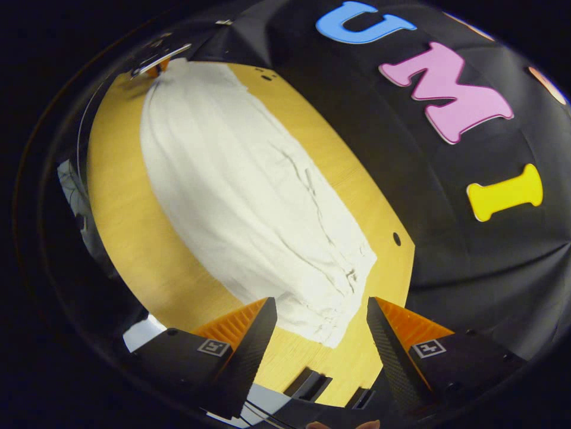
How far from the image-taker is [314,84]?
558 millimetres

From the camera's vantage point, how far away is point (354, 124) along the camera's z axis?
56.0 cm

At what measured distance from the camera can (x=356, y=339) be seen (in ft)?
0.89

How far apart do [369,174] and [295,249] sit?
1.689 feet

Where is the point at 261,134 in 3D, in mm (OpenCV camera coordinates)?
(-62, -202, 396)

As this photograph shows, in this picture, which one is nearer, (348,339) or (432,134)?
(348,339)

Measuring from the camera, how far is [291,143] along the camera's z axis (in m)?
0.45

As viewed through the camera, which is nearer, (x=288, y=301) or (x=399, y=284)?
(x=288, y=301)

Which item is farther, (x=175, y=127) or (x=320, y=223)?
(x=320, y=223)

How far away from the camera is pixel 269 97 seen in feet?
1.66

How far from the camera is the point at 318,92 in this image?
0.57 meters

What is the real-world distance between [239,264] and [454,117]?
0.64 m

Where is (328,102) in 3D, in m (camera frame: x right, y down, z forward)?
(0.134, -0.466, 0.575)

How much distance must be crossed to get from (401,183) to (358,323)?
0.53 metres

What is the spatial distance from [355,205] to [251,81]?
23.43 inches

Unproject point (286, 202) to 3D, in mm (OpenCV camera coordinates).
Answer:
(2, -25, 345)

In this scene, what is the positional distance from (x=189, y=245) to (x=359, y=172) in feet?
1.90

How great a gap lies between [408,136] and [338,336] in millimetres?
617

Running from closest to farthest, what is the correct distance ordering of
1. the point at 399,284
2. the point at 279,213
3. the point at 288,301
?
the point at 288,301 → the point at 279,213 → the point at 399,284

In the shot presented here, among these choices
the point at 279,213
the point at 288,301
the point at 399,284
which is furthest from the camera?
the point at 399,284

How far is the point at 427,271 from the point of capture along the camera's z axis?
25.52 inches

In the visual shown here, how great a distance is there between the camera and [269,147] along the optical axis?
39.0 cm

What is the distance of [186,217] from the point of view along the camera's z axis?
0.758 feet
